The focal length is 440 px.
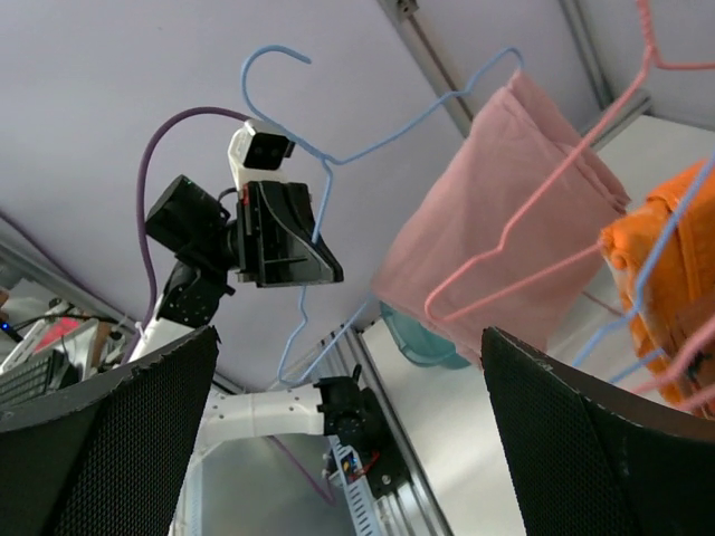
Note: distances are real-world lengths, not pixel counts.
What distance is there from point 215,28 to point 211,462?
873 millimetres

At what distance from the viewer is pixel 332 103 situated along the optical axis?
750 mm

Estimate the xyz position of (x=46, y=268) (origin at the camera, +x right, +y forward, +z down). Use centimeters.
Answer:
(-54.1, 75.3, -0.5)

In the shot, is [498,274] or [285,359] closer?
[498,274]

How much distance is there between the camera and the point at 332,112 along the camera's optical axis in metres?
0.757

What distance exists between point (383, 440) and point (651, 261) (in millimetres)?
531

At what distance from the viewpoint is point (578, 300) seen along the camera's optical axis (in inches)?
26.89

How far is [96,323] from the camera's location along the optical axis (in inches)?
31.83

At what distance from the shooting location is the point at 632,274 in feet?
1.096

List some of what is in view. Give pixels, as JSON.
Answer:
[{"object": "loose purple cable", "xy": [142, 200]}]

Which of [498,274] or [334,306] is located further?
[334,306]

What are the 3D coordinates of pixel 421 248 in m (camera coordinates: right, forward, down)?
(0.064, 0.434, -0.023)

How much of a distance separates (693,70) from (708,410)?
62.3 centimetres

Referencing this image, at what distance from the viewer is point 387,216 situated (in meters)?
0.892

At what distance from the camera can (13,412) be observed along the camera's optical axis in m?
0.074

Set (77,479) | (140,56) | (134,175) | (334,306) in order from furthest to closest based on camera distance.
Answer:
(334,306), (134,175), (140,56), (77,479)

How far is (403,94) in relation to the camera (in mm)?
771

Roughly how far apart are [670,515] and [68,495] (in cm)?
9.4
